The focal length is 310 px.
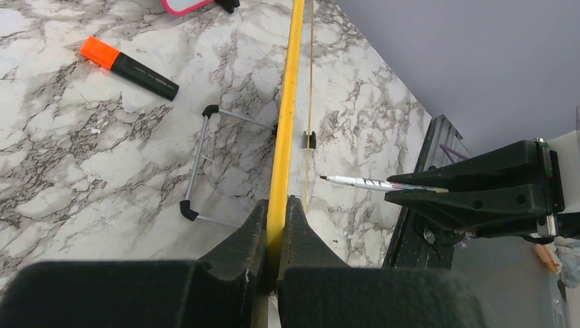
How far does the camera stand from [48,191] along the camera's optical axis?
0.915 feet

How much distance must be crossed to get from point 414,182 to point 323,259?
0.247m

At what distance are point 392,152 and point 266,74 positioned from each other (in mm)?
302

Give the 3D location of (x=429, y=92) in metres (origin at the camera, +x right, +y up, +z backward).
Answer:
(0.363, 0.187, -0.807)

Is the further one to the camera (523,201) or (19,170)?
(19,170)

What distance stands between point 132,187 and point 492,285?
0.709 m

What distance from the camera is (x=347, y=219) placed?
480mm

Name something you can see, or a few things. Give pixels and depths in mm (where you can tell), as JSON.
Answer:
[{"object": "orange cap", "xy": [100, 52], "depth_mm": 341}, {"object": "grey wire stand", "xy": [197, 159]}]

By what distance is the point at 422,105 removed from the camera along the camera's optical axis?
803mm

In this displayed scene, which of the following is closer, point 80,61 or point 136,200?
point 136,200

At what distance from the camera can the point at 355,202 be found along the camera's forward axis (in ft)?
1.658

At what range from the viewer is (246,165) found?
414mm

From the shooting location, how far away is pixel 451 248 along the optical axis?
23.77 inches

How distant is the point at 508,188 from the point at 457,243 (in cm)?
43.8

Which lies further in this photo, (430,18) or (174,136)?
(430,18)

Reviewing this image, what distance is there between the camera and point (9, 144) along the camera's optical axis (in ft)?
0.907

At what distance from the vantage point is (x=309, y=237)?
0.098 m

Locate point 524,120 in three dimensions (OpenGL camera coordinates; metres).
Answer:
(0.565, 0.105, -0.739)
